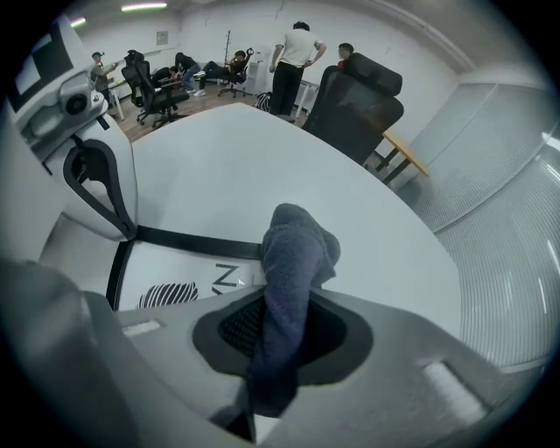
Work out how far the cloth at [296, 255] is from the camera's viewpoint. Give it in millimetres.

88

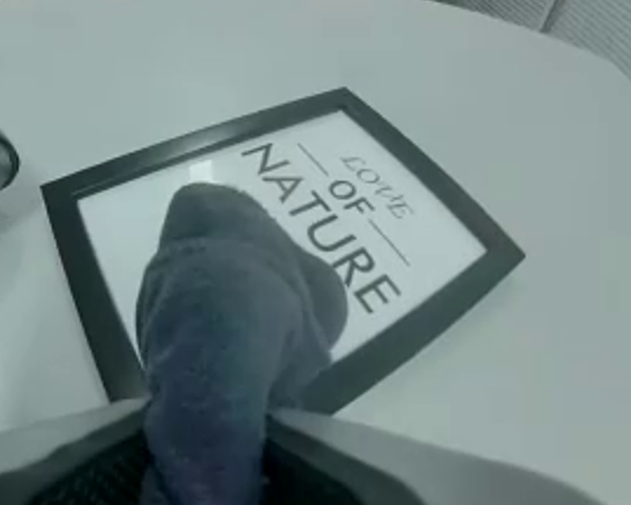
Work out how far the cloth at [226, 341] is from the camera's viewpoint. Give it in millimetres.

85

